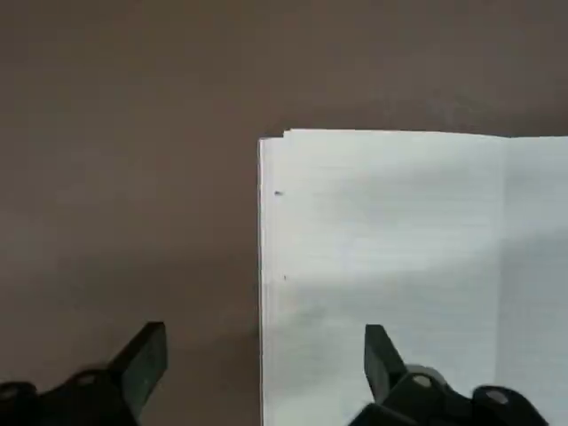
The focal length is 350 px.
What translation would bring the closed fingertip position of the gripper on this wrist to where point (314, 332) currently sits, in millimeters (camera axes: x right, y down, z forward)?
(27, 22, 63)

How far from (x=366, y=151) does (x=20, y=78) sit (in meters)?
0.219

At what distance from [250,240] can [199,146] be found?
0.221 feet

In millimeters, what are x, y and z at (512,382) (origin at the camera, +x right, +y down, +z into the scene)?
(146, 106, 219)

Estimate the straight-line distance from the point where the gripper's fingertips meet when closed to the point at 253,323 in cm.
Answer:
6.9

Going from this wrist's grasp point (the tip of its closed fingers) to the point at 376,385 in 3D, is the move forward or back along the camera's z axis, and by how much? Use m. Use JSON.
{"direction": "back", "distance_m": 0.036}

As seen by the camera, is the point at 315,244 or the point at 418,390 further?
the point at 315,244

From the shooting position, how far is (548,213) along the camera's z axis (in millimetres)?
213

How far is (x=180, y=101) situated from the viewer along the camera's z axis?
214mm

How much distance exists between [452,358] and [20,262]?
0.284 meters

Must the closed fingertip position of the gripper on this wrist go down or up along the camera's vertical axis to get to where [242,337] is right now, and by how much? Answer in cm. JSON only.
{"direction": "down", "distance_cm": 2.7}

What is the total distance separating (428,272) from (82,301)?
22.2 cm

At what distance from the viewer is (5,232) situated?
0.720 feet

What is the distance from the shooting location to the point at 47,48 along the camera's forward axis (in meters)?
0.212

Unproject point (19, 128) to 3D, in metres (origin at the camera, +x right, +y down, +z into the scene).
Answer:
(-0.168, -0.056, 0.215)

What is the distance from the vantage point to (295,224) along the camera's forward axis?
0.214 metres

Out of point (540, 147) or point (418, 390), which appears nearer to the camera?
point (418, 390)

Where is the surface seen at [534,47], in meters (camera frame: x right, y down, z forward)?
(0.153, -0.104, 0.209)

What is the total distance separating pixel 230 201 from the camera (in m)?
0.217

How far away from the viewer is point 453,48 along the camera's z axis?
0.689 ft

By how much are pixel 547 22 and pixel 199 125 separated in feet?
0.727

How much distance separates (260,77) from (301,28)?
39 mm

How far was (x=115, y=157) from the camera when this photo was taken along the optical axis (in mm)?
216

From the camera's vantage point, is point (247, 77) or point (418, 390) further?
point (247, 77)

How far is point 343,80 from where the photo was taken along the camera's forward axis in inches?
8.34
